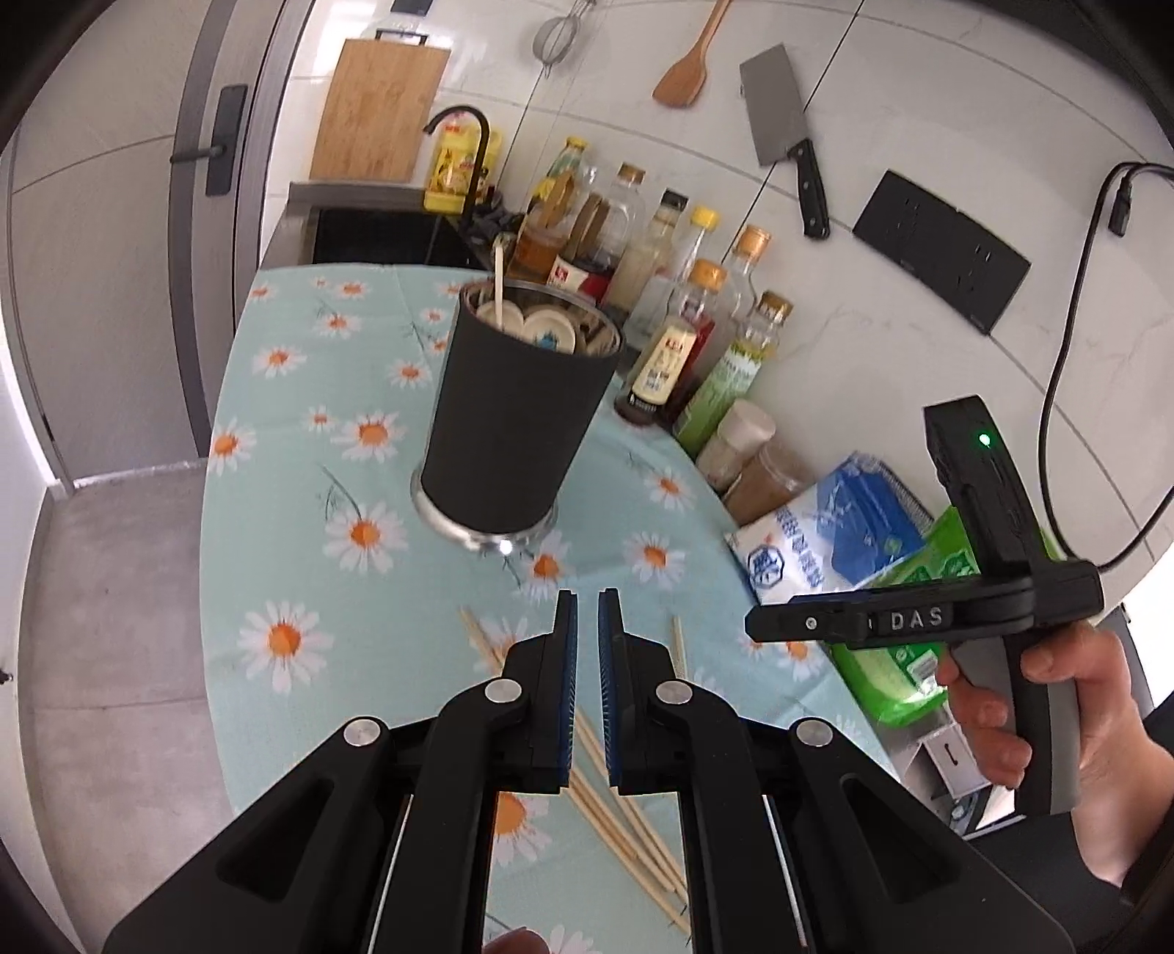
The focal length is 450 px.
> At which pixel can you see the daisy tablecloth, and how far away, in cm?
(294, 514), 27.5cm
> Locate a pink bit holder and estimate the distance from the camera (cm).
This photo doesn't show any pink bit holder.
